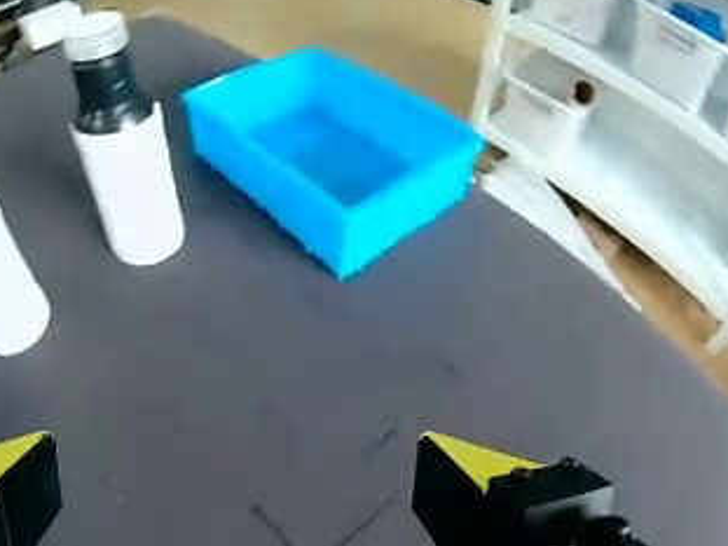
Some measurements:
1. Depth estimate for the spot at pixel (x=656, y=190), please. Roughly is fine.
151 centimetres
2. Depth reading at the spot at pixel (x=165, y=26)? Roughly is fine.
70 centimetres
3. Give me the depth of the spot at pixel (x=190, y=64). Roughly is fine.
61 centimetres
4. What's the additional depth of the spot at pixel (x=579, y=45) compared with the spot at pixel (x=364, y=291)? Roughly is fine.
87 centimetres
